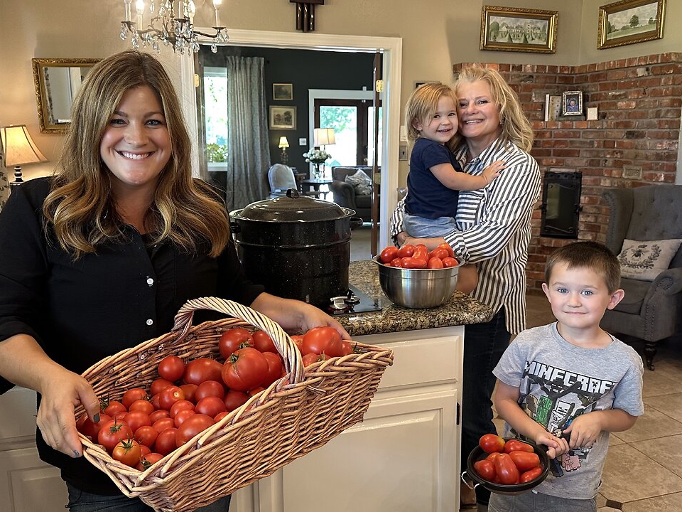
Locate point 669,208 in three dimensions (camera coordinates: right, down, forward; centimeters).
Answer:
(227, -33, 449)

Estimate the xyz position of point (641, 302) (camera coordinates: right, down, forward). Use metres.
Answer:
(1.88, 0.29, 4.09)

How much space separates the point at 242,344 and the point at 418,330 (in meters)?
0.71

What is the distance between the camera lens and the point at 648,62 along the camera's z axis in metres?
4.96

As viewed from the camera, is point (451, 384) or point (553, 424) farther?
point (451, 384)

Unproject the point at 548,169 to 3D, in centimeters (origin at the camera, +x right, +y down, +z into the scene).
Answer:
(183, -76, 574)

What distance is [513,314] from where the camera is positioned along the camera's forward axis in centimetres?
224

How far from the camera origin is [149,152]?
1.31 meters

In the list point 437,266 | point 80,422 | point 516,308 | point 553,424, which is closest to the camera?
point 80,422

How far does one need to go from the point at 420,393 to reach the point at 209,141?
8.46 metres

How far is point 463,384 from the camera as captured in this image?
2288 mm

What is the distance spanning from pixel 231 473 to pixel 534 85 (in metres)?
5.22

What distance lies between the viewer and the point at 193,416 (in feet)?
3.54

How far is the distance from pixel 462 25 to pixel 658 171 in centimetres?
195

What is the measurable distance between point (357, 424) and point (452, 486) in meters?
0.42

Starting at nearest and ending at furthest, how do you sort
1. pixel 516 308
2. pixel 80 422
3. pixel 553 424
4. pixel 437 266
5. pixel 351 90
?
1. pixel 80 422
2. pixel 553 424
3. pixel 437 266
4. pixel 516 308
5. pixel 351 90

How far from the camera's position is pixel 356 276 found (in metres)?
2.42

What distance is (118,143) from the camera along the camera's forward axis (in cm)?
129

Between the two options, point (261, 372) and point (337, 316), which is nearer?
point (261, 372)

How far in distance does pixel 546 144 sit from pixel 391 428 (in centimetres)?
439

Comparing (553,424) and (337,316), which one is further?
(337,316)

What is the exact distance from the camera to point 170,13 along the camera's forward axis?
398 cm

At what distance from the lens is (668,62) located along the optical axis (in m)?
4.81
